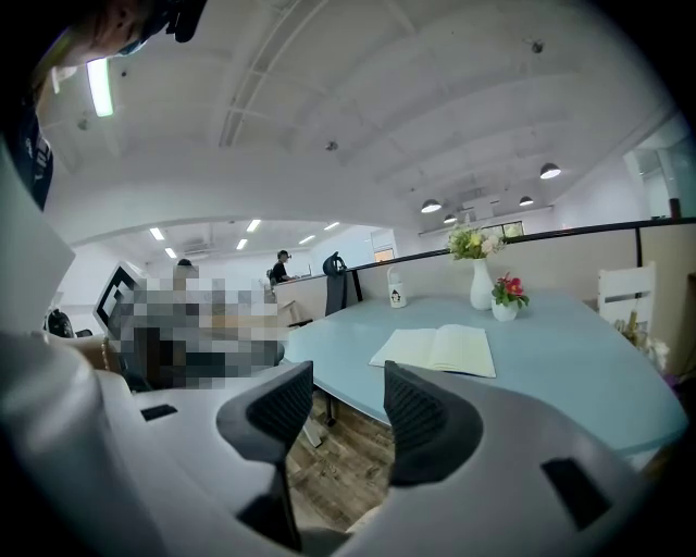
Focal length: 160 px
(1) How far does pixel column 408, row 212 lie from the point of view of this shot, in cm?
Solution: 511.1cm
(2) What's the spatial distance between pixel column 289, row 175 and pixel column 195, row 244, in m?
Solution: 4.100m
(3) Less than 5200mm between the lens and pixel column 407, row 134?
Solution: yes
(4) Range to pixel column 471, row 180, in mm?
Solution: 3796mm
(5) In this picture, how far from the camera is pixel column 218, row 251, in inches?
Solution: 188.0in
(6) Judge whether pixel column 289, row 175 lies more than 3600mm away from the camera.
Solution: no
